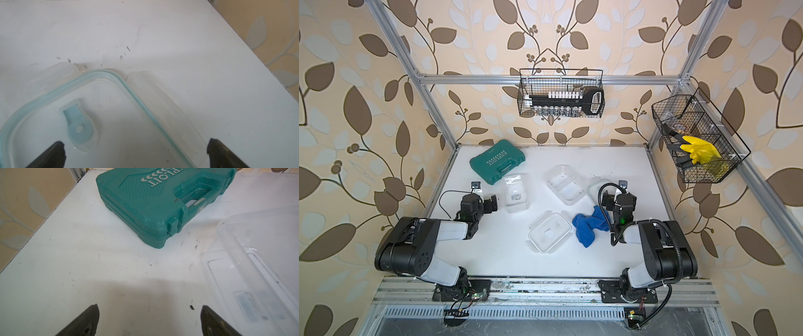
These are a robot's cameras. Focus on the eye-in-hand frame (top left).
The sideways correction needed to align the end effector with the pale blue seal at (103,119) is 4 centimetres left.
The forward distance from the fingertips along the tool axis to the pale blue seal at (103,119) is 8 centimetres.
